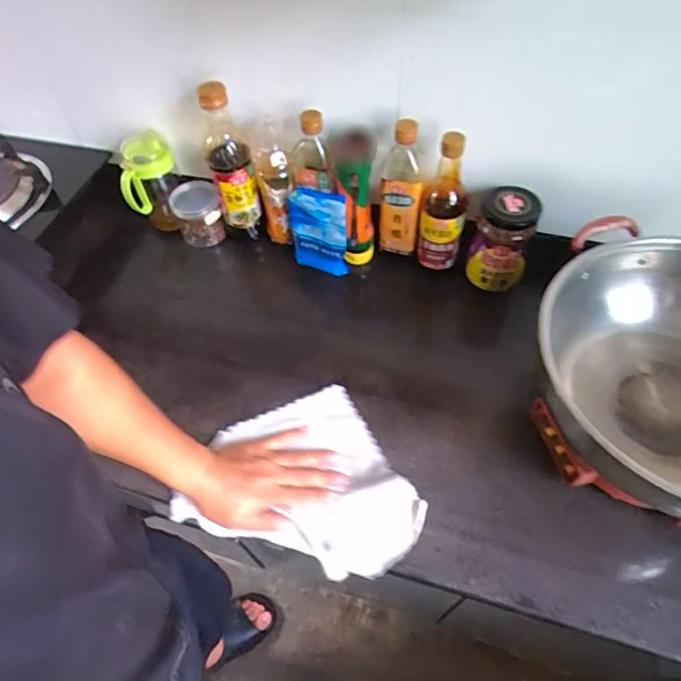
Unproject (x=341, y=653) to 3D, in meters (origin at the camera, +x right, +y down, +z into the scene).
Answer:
(0.003, 0.747, 1.195)

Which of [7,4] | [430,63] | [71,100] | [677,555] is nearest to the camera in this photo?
[677,555]

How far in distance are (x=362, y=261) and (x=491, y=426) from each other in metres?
0.354

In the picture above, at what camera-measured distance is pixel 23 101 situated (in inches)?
33.15

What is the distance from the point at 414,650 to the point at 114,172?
123.2 centimetres

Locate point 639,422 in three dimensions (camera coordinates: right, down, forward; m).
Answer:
(0.351, 0.096, 0.587)

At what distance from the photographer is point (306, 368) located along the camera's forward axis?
750 millimetres

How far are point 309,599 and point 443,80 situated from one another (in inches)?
46.60

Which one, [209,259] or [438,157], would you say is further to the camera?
[209,259]

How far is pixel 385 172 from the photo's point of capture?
74.2cm

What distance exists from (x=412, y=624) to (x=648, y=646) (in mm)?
798

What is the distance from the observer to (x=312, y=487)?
63.6 centimetres

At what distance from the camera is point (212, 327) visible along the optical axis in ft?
2.607

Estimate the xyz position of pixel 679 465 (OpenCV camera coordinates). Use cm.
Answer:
(37.3, 13.7, 55.0)

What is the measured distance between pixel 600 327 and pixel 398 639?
942mm

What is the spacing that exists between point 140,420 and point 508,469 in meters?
0.456

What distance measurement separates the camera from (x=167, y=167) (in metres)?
0.823

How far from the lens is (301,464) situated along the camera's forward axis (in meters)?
0.652

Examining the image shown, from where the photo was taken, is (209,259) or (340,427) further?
(209,259)

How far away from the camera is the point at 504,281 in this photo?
2.515 feet

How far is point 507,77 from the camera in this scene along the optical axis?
1.878 ft

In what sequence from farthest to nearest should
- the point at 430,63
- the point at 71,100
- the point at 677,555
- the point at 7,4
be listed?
the point at 71,100 > the point at 7,4 > the point at 430,63 > the point at 677,555
